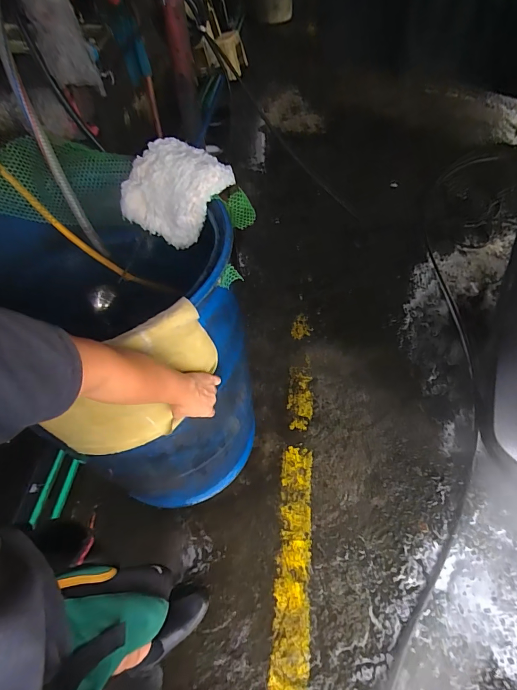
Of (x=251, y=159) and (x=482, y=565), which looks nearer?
(x=482, y=565)

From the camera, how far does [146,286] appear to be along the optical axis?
984mm

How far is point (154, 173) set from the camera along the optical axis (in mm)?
780

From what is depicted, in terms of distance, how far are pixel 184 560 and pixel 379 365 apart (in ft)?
3.398

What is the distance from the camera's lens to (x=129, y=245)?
38.67 inches

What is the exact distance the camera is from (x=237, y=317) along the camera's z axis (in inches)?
31.89

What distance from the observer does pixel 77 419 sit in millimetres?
666

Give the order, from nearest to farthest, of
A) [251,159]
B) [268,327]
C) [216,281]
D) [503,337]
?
[216,281] < [503,337] < [268,327] < [251,159]

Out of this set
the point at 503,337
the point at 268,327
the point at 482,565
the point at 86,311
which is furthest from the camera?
the point at 268,327

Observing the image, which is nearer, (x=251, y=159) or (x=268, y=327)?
(x=268, y=327)

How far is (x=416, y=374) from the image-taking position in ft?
5.026

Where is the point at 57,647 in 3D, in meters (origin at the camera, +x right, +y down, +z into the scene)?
(-0.234, 0.352, 0.436)

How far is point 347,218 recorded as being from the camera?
6.155ft

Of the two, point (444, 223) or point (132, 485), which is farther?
point (444, 223)

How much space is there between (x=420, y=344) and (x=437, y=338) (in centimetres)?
8.4

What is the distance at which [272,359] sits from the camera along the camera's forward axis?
1.615 meters

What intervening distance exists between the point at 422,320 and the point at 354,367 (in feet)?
1.359

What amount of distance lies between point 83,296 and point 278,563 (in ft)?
3.210

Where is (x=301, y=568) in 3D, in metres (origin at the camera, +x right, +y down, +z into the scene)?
(0.136, 0.702, 1.173)

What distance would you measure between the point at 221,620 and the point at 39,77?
1502 millimetres

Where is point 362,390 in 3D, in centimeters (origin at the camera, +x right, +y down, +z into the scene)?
(42.2, 18.3, 151.0)

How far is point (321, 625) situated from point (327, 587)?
3.82 inches

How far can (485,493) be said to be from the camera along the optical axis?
1.262 meters
